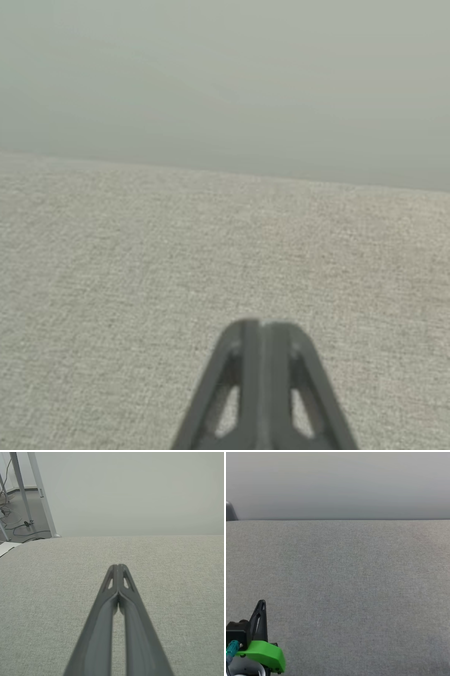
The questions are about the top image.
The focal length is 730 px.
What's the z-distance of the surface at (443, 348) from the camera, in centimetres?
31.2 centimetres.
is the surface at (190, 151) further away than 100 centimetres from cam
No.
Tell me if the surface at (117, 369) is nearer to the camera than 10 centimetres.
No.
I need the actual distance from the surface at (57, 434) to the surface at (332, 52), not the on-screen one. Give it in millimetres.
453 millimetres.
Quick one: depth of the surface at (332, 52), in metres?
0.631 metres.
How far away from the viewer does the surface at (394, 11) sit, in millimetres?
600 millimetres.
